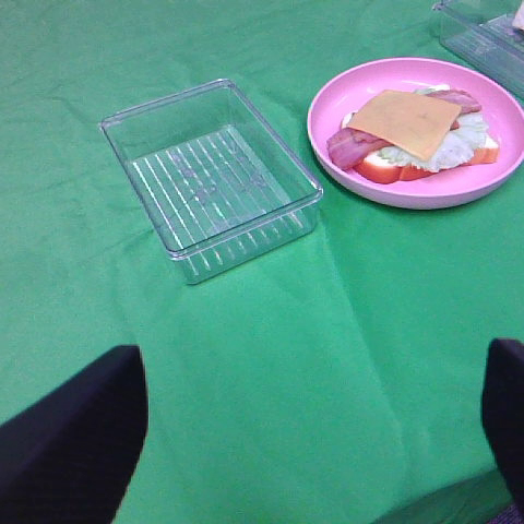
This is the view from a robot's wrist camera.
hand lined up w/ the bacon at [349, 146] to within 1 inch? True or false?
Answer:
False
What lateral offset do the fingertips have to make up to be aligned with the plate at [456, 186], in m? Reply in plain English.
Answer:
I need to move sideways to line up with the plate at [456, 186], and the move is 0.139 meters right.
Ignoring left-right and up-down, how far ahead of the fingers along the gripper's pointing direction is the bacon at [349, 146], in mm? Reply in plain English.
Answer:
Looking down the gripper's axis, the fingertips are behind the bacon at [349, 146] by 404 millimeters.
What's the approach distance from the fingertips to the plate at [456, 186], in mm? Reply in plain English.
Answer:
To be level with the plate at [456, 186], the gripper must still advance 379 millimeters.
